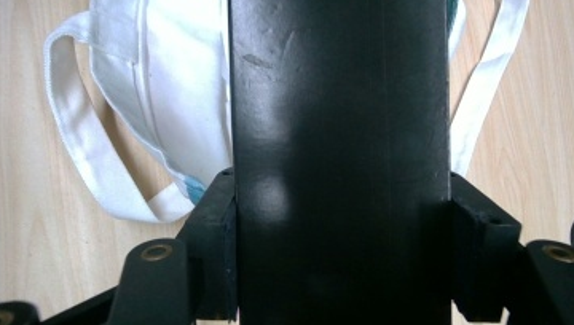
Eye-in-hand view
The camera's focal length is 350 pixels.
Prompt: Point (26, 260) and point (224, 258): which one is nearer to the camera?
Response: point (224, 258)

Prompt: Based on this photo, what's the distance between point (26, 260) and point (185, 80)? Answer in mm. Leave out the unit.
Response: 149

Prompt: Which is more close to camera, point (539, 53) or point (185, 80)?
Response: point (185, 80)

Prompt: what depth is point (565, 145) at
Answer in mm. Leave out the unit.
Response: 322

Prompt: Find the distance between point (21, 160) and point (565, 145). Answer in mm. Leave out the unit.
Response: 449

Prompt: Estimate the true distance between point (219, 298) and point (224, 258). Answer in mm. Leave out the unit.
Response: 9

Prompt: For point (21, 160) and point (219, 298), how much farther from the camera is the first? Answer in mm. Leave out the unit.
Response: 151

